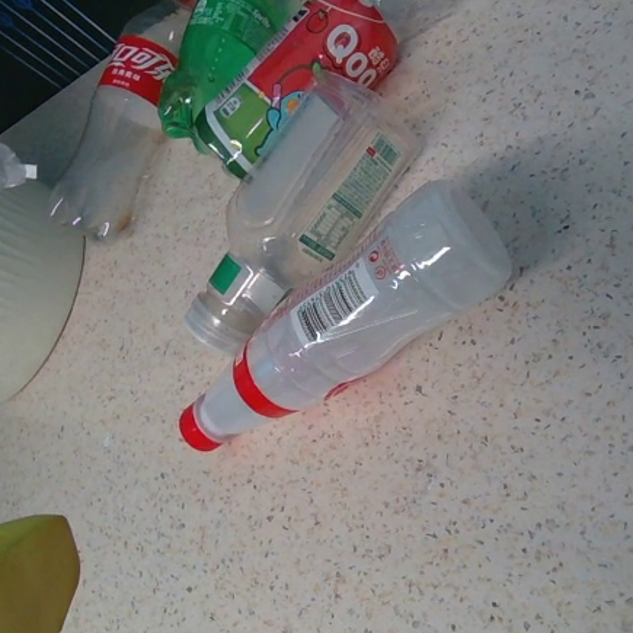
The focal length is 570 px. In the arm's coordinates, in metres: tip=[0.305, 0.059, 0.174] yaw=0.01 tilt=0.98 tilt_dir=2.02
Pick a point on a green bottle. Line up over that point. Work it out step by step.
Green bottle: pixel (232, 26)
Going straight down, the gripper lands at: (587, 554)
Gap right in the picture: about -0.164 m
Gap up in the picture: about 0.340 m
Picture right, in the arm's axes = (cos(yaw), sin(yaw)) = (cos(0.01), sin(0.01)) = (1.000, 0.010)
Picture up, in the arm's axes = (-sin(yaw), cos(yaw)) = (-0.010, 1.000)
Move = gap right * picture right + gap up * picture up = -0.164 * (1.000, 0.010) + 0.340 * (-0.010, 1.000) = (-0.167, 0.338) m
Goal = tip + move = (0.305, 0.059) + (-0.167, 0.338) = (0.138, 0.397) m
Length of the move = sqrt((-0.167)^2 + 0.338^2) = 0.377 m
Lined up already (within 0.02 m)? 0.377 >= 0.02, so no
